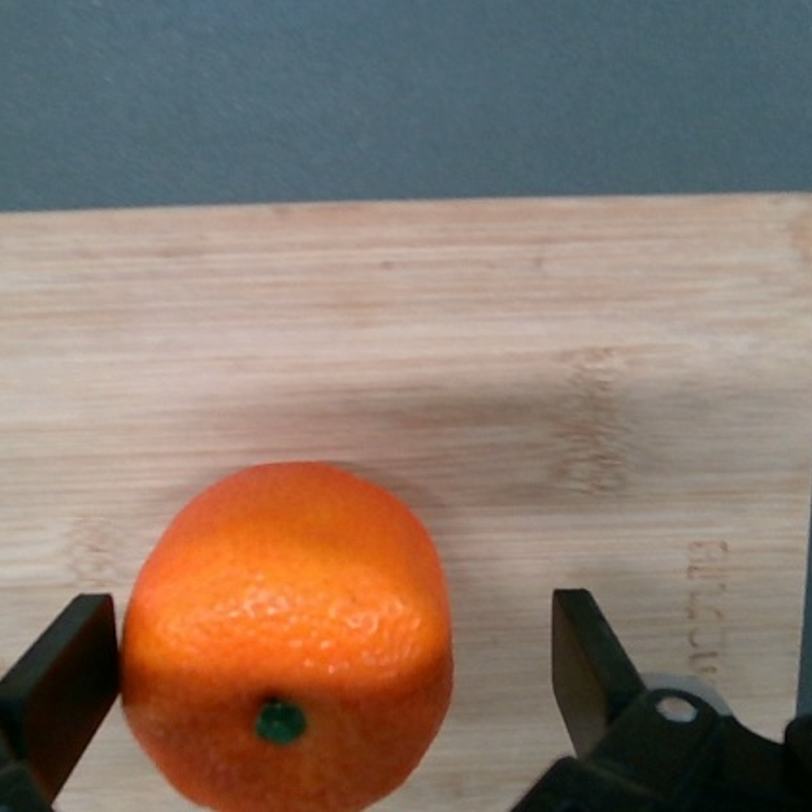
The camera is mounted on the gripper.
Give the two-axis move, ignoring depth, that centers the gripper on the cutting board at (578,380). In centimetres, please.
5.6 to the right / 5.6 up
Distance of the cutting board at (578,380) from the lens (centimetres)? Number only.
17.6
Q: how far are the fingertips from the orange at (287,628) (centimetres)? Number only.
4.1
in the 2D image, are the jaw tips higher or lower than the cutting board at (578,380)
lower
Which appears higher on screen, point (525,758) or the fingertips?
the fingertips
